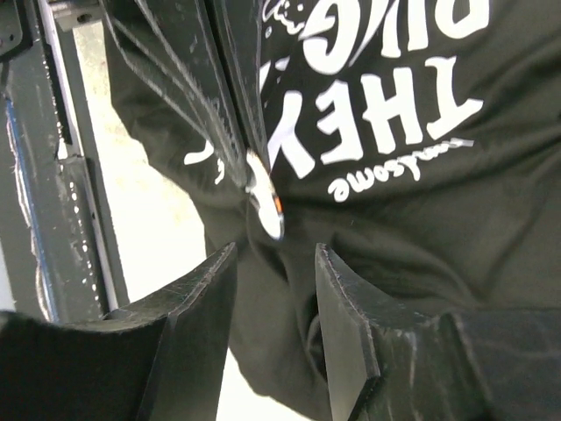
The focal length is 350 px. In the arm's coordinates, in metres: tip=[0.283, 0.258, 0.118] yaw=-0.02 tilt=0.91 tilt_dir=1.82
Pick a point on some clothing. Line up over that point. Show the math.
Clothing: at (412, 111)
Going straight down, the gripper lands at: (318, 237)
Offset right in the image ≈ 0.056 m
Offset up in the image ≈ 0.078 m
Image right, in the arm's axes = (cos(yaw), sin(yaw)) = (cos(-0.02), sin(-0.02)) = (1.000, -0.020)
Image up, in the arm's axes = (-sin(yaw), cos(yaw)) = (0.020, 1.000)
Move = offset right × image right + offset up × image up = 0.056 × (1.000, -0.020) + 0.078 × (0.020, 1.000) = (0.058, 0.077) m
Goal = tip + move = (0.283, 0.258) + (0.058, 0.077) = (0.341, 0.335) m
Distance to move = √(0.058² + 0.077²) = 0.096 m
Lined up before moving (within 0.02 m)? 0.096 ≥ 0.02, so no
